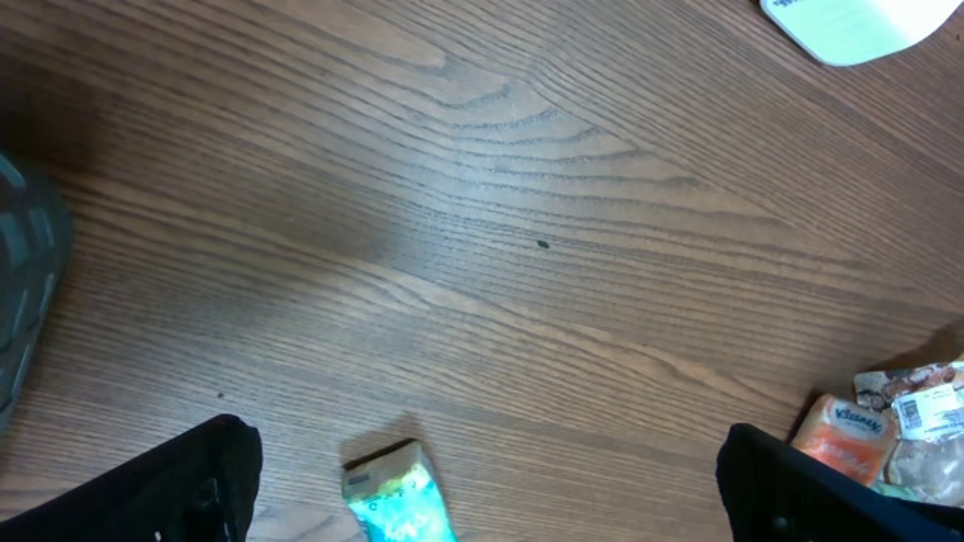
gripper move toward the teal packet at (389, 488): 0.054 metres to the left, 0.161 metres down and 0.125 metres forward
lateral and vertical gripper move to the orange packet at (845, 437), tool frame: 0.289 metres to the right and 0.216 metres down
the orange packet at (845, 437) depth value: 0.387 metres
